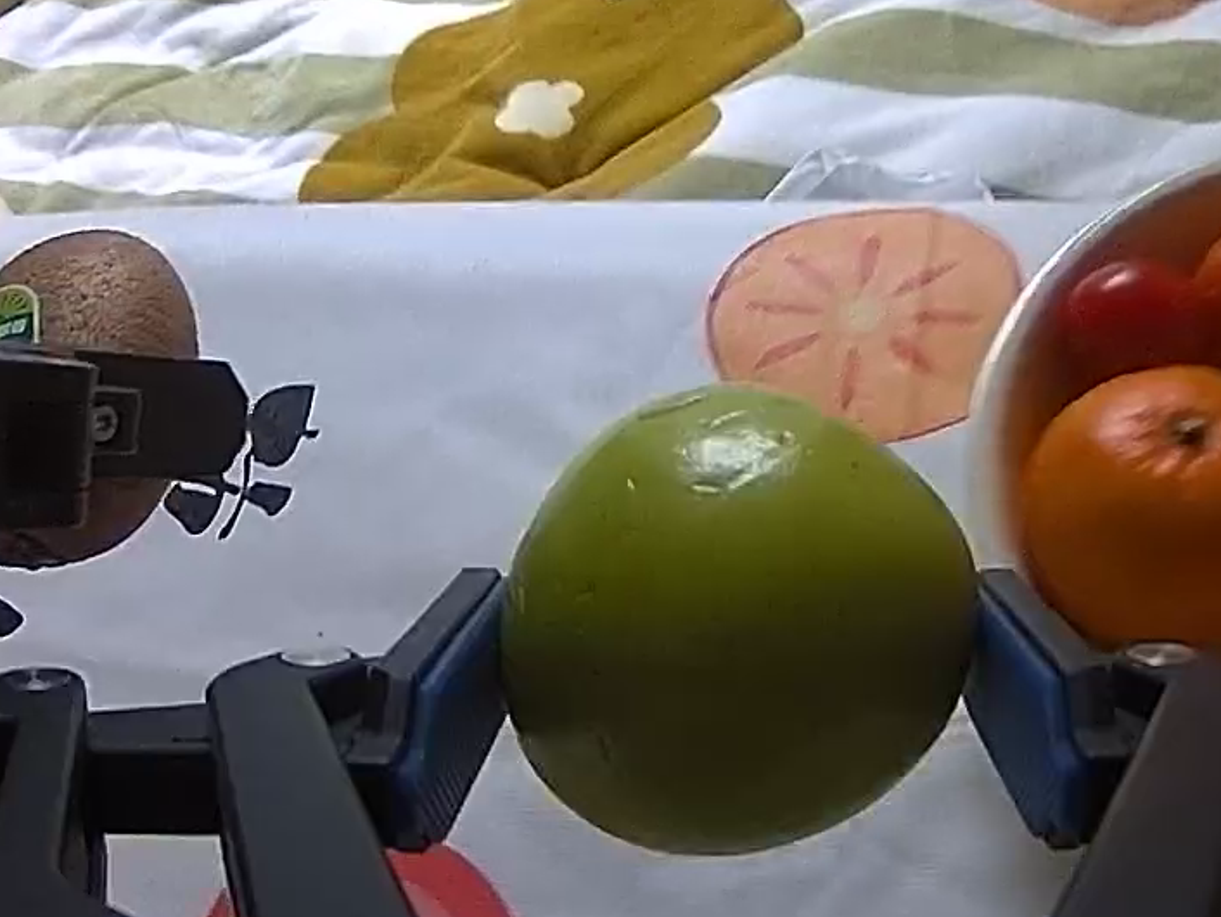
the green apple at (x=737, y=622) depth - 11.3 cm
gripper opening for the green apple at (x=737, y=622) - 4.5 cm
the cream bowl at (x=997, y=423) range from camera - 25.3 cm
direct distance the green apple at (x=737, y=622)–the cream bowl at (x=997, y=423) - 15.0 cm
